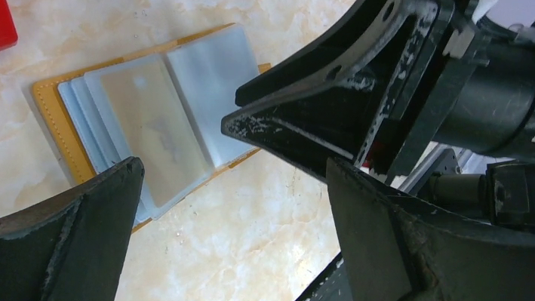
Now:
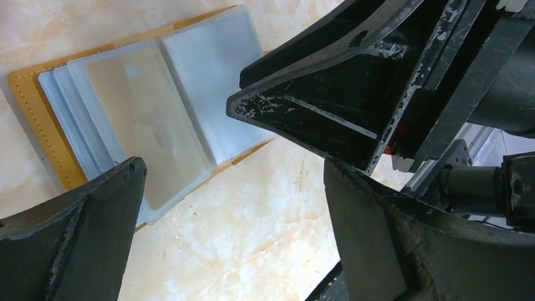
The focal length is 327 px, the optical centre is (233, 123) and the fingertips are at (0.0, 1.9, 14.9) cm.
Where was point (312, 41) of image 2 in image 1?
[299, 67]
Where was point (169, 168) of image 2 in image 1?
[171, 170]
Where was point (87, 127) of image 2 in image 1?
[100, 132]
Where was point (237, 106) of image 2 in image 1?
[231, 126]
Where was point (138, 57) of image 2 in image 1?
[145, 70]
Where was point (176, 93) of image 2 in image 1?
[178, 103]
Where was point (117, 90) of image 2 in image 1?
[126, 99]
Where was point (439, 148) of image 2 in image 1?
[408, 166]
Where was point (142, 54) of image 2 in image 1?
[149, 67]
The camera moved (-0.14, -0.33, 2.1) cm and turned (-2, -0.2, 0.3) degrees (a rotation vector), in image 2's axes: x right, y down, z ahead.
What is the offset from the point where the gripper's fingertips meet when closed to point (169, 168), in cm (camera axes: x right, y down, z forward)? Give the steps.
Match in image 1: (171, 170)
Lens distortion: small
With the camera's turn undone = (171, 170) rotated by (2, 0.2, -0.3) degrees = (173, 159)
Parallax in y = 159 - 168 = -9 px, too small to triangulate
Estimated depth ≈ 19.0 cm
Right of the camera = (x - centre x) · depth / focal length = (169 - 233) · 19.0 / 327 = -3.7 cm
Down from the camera = (y - centre y) · depth / focal length = (168 - 123) · 19.0 / 327 = 2.6 cm
Offset = (right, down, depth) - fingertips = (-3.7, 2.6, 19.0) - (0.0, 1.9, 14.9) = (-3.7, 0.7, 4.1) cm
Between the fingers? no
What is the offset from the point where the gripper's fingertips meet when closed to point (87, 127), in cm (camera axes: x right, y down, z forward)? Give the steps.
Match in image 1: (100, 132)
Lens distortion: small
With the camera's turn undone = (100, 132) rotated by (2, 0.2, -0.3) degrees = (101, 121)
Parallax in x = 101 - 87 = 14 px
Pixels from centre = 101 - 233 = -132 px
Depth = (focal length · move right - pixels from centre · move ahead) / parallax = (327 · (-0.14) - (-132) · 2.1) / 14 = (-45.78 - (-277.2)) / 14 = 231.42 / 14 = 16.5 cm
Right of the camera = (x - centre x) · depth / focal length = (87 - 233) · 16.5 / 327 = -7.4 cm
Down from the camera = (y - centre y) · depth / focal length = (127 - 123) · 16.5 / 327 = 0.2 cm
Offset = (right, down, depth) - fingertips = (-7.4, 0.2, 16.5) - (0.0, 1.9, 14.9) = (-7.4, -1.7, 1.6) cm
Between the fingers? no
